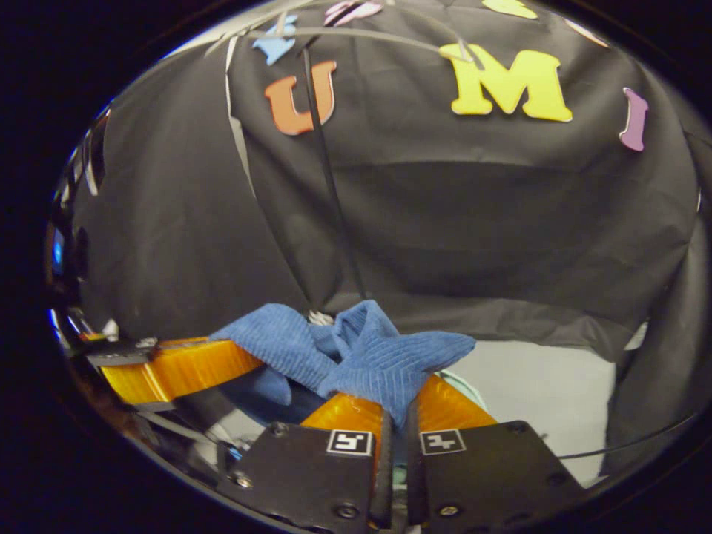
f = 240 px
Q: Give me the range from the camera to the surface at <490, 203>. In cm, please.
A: ~56.0 cm
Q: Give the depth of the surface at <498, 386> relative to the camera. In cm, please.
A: ~66.3 cm
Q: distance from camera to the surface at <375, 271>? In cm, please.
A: ~91.5 cm
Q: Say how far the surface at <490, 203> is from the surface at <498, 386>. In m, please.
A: ~0.747 m
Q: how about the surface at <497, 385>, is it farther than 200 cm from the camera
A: no
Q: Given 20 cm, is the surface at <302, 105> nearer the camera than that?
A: no
